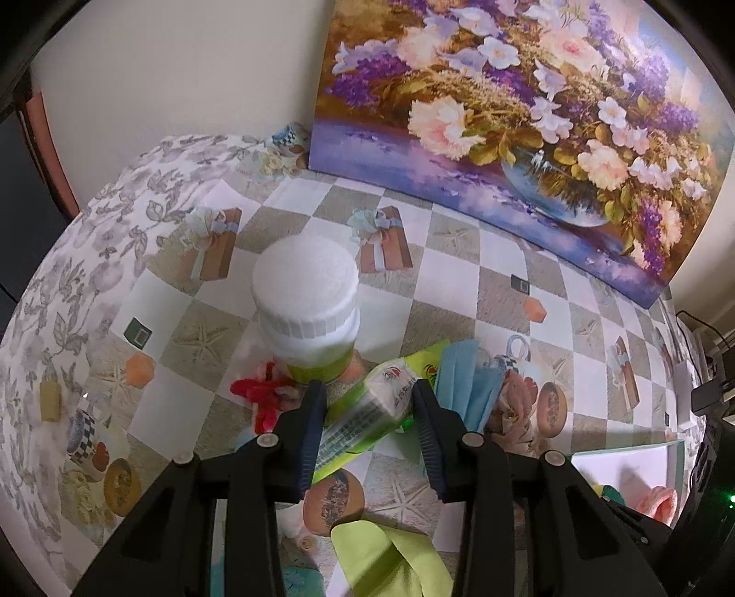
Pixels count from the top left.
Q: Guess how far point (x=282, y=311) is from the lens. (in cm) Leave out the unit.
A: 11.5
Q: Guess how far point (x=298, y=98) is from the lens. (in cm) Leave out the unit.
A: 32.2
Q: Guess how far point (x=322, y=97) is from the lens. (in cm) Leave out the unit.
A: 25.7
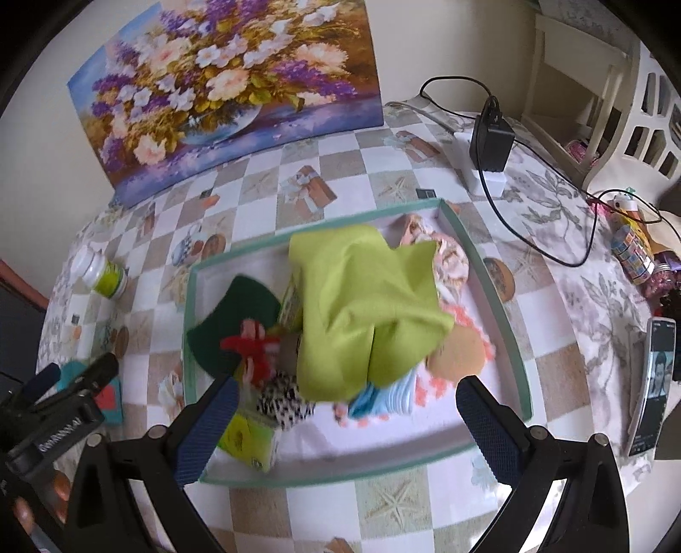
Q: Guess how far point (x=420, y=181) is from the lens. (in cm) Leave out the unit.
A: 30.6
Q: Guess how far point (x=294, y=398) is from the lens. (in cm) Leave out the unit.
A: 17.2
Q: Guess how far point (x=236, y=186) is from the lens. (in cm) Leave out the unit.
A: 35.8
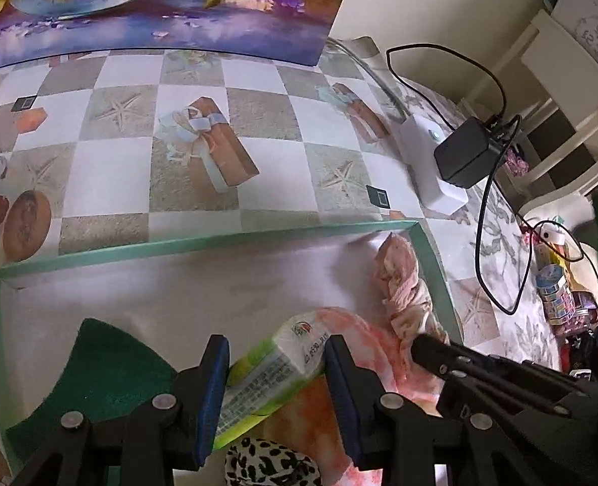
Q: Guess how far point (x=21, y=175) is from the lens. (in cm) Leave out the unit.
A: 15.6
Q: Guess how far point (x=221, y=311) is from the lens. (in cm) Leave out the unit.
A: 17.4
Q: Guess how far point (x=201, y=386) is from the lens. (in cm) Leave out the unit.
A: 7.9
